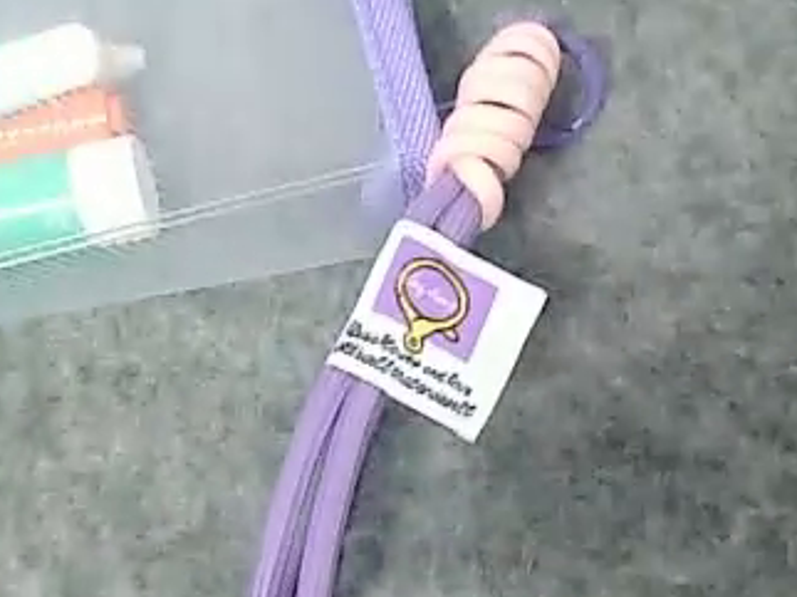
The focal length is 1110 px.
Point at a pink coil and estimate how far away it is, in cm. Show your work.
Pixel: (501, 97)
Endpoints: (456, 101), (536, 134)
Size in pixels = √((536 - 456)² + (134 - 101)²) = 87 px
True size ≈ 1.7 cm
Distance from the camera = focal length · true size / size in pixels = 1110 · 1.7 / 87 = 21.7 cm
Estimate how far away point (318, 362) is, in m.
0.233
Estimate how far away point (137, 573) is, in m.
0.226
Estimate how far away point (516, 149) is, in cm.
21.7
